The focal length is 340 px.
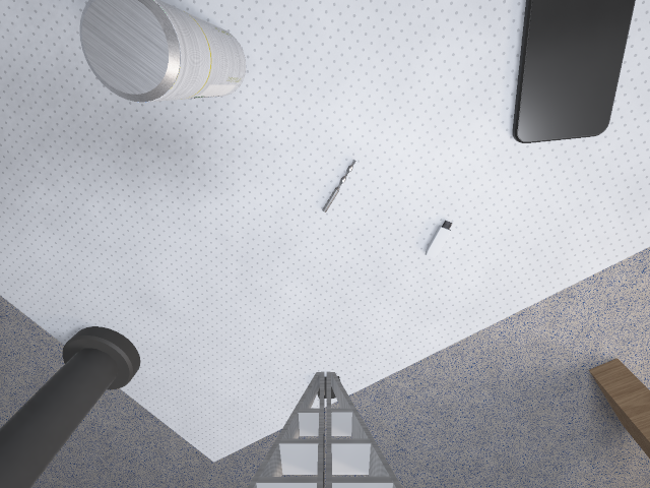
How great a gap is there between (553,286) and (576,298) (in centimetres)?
91.7

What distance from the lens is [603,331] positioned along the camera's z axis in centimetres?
113.0

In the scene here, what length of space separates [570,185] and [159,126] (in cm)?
38.9

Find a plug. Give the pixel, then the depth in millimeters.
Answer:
(439, 239), 345 millimeters

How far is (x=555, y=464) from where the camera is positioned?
1.410 m

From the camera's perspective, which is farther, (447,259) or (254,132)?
(447,259)

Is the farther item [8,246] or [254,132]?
[8,246]

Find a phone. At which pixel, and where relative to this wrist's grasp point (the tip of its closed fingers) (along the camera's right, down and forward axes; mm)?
(569, 67), offset (196, -193, 142)

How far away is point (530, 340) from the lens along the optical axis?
3.815ft

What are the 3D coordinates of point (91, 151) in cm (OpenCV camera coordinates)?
(-23.0, -9.1, 33.8)

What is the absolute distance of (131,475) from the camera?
1636mm

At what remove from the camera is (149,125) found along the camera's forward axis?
0.323 metres

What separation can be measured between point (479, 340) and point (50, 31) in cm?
127.7

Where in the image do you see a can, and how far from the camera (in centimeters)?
(158,51), 17.6 centimeters

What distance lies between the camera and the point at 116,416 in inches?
57.73

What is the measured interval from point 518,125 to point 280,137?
0.209m

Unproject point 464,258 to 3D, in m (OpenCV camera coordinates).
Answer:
(0.146, 0.015, 0.359)

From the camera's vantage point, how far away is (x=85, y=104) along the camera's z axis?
319 mm

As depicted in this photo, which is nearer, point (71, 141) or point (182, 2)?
point (182, 2)

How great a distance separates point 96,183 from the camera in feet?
1.152
